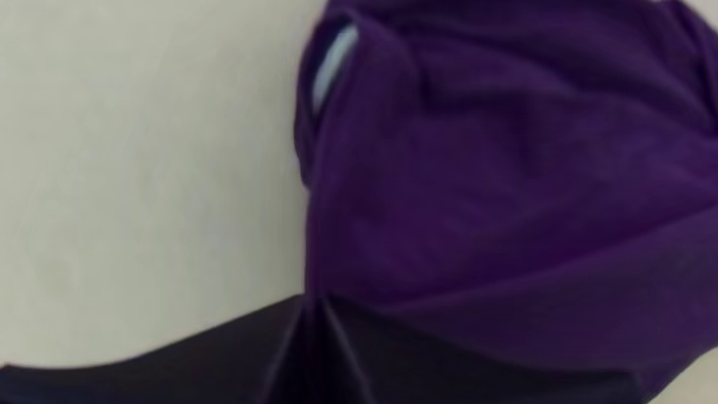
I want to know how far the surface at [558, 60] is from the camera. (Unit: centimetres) approx. 18.6cm
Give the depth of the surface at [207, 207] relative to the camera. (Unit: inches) approx. 6.9in
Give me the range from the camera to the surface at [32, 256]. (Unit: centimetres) approx. 16.6cm
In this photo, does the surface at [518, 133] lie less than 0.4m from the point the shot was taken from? yep
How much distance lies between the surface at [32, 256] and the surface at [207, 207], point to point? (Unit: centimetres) approx. 8.8cm
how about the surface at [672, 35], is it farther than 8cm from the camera yep
